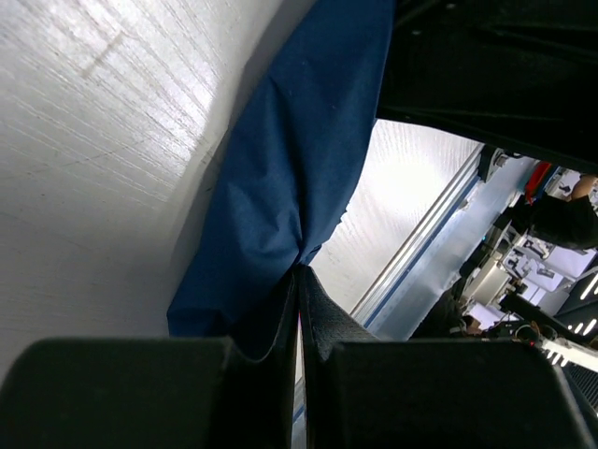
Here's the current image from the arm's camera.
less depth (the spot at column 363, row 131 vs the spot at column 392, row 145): the spot at column 363, row 131
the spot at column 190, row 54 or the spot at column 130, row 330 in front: the spot at column 190, row 54
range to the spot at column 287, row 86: 9.7cm
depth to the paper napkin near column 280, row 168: 10.6cm
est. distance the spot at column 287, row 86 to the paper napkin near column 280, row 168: 2.3cm
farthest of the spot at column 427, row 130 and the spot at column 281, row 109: the spot at column 427, row 130
